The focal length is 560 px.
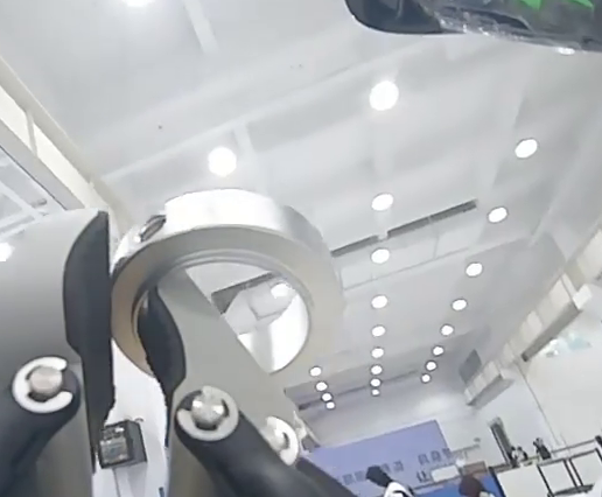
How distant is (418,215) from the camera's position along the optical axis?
8.844m

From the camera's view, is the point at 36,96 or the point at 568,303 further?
the point at 568,303

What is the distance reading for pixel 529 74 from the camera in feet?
23.338

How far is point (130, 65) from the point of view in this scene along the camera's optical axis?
5.306 meters

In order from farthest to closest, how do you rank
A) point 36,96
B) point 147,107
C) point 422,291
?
point 422,291, point 147,107, point 36,96

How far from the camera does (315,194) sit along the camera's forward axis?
7765 millimetres

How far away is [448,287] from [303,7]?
556.8 cm

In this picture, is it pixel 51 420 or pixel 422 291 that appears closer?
pixel 51 420

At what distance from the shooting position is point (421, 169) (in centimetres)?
805.9

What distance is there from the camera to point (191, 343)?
10.5 centimetres

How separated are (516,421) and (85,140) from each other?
23.459 ft

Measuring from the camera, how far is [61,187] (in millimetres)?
5290

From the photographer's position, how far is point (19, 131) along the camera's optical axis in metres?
4.744

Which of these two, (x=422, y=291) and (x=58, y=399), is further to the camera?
(x=422, y=291)

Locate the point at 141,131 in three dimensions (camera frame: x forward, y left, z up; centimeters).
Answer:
(599.5, 169.4, 130.3)

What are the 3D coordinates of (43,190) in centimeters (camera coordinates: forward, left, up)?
(529.2, 255.0, 61.0)

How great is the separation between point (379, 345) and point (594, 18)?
31.476 feet

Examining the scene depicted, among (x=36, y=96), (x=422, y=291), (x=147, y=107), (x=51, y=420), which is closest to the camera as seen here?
(x=51, y=420)

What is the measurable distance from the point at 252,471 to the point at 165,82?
594.5cm

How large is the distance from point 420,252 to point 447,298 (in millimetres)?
1037

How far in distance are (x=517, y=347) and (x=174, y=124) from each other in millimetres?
6648

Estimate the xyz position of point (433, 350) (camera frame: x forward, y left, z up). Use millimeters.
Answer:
(10066, -2095, -1675)

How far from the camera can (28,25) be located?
459.3 centimetres
